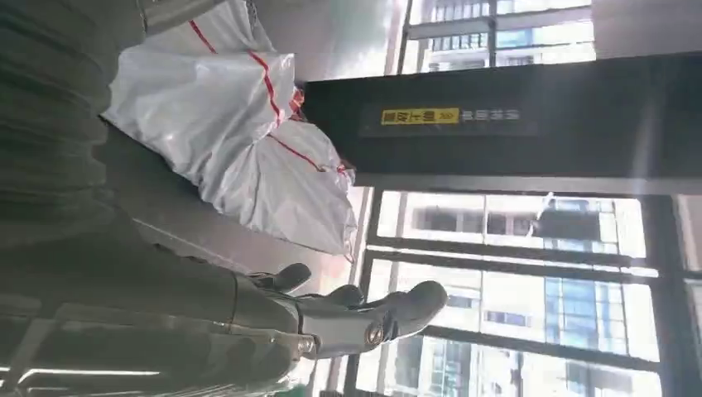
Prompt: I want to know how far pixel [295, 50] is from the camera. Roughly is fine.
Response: The depth is 0.47 meters.

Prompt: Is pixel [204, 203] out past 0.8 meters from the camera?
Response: Nope.

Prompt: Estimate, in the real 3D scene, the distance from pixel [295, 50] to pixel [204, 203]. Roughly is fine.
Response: Looks like 0.25 meters.

